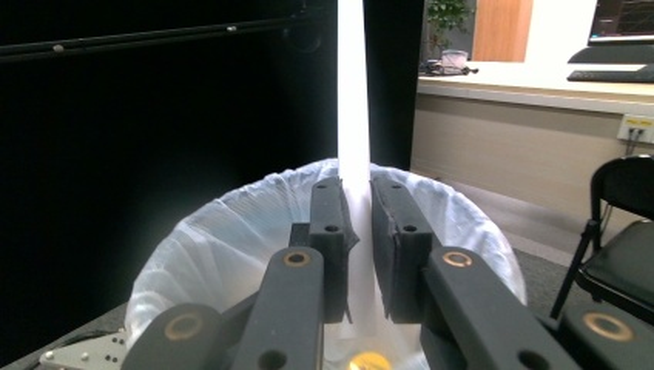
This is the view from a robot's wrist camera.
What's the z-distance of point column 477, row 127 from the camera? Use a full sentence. Point column 477, row 127 appears at a camera distance of 60.8 inches.
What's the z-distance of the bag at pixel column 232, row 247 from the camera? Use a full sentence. The bag at pixel column 232, row 247 appears at a camera distance of 11.6 inches.
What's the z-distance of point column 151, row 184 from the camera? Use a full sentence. Point column 151, row 184 appears at a camera distance of 35.7 inches.
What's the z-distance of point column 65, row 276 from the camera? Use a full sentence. Point column 65, row 276 appears at a camera distance of 32.5 inches.
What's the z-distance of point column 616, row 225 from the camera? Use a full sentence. Point column 616, row 225 appears at a camera distance of 48.3 inches.
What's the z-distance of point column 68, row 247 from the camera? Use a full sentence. Point column 68, row 247 appears at a camera distance of 32.1 inches.
